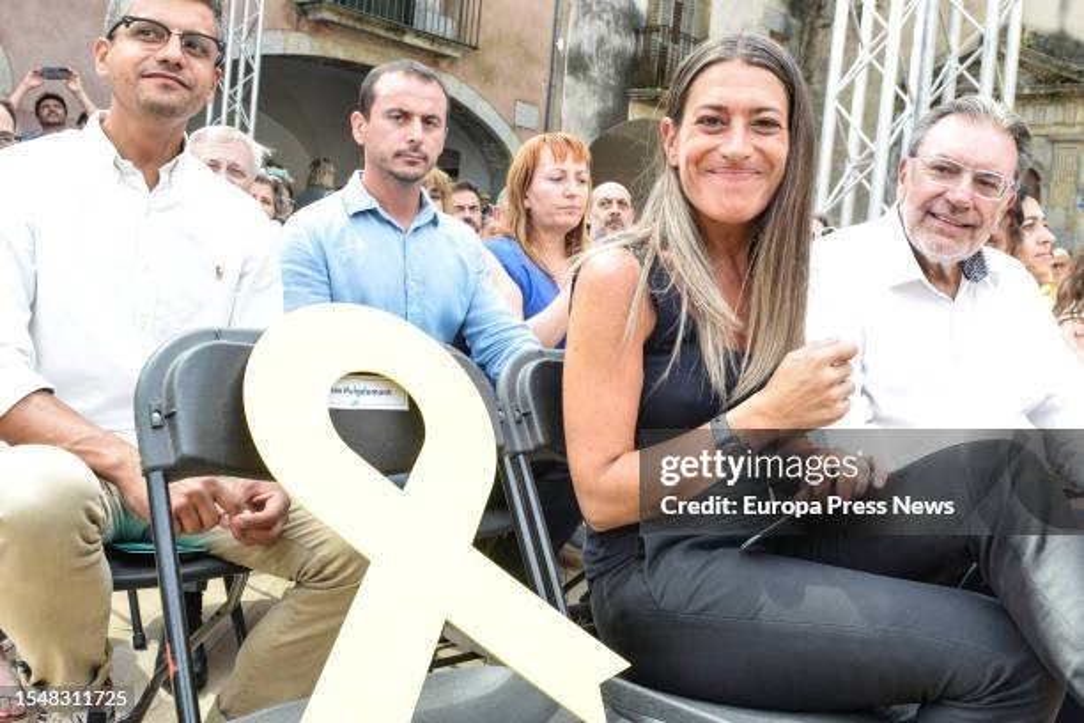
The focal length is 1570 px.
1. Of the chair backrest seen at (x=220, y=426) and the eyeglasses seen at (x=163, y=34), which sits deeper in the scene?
My answer is the eyeglasses.
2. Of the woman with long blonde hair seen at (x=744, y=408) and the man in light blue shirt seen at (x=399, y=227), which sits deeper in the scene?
My answer is the man in light blue shirt.
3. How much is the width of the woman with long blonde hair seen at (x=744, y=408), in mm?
Just about 459 millimetres.
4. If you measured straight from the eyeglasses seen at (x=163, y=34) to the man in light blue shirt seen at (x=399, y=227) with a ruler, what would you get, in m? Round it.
Around 0.65 metres, point to point.
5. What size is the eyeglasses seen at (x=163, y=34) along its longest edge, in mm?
I'd say 157 millimetres.
